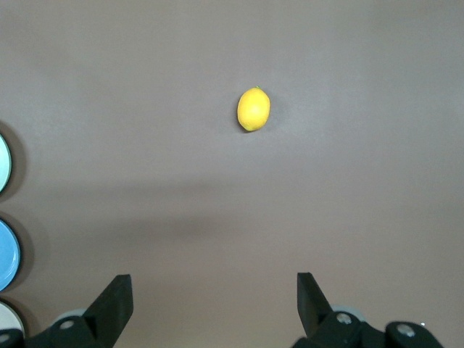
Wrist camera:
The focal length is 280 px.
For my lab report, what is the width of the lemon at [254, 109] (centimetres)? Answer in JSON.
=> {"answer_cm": 6.4}
